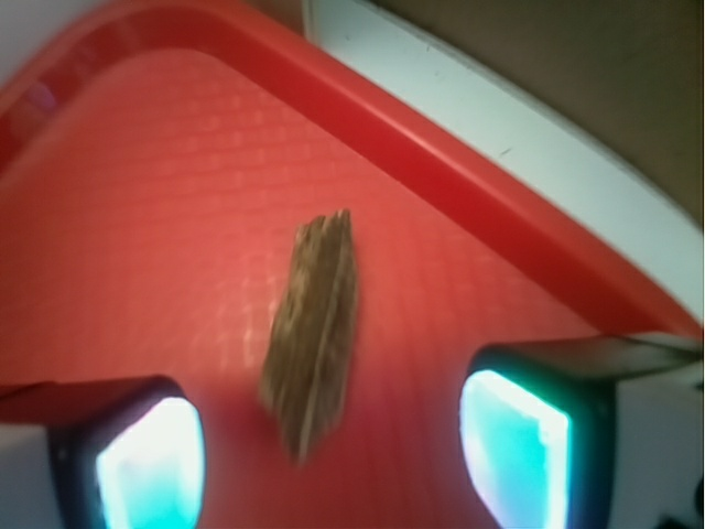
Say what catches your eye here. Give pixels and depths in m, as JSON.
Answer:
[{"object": "wood chip", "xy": [314, 331], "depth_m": 0.102}]

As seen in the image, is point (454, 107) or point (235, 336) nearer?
point (235, 336)

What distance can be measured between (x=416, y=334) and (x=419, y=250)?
0.089 feet

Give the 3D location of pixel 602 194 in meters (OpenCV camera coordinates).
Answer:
(0.102, -0.029, 0.132)

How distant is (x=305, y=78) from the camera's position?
11.8 cm

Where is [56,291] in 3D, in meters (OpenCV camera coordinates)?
(-0.093, 0.007, 0.116)

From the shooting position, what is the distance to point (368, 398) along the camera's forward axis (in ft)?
0.356

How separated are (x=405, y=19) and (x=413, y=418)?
15.4 cm

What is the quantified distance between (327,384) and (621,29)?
0.457ft

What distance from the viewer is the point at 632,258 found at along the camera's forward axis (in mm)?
126

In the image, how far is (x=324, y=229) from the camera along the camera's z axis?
111 millimetres

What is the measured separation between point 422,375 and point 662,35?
0.125 metres

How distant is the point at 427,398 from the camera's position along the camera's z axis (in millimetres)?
109

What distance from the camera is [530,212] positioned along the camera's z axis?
10.4 cm

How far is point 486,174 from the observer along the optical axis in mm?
107

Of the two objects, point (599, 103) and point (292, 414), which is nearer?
point (292, 414)

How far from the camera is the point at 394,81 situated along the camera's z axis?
140 mm
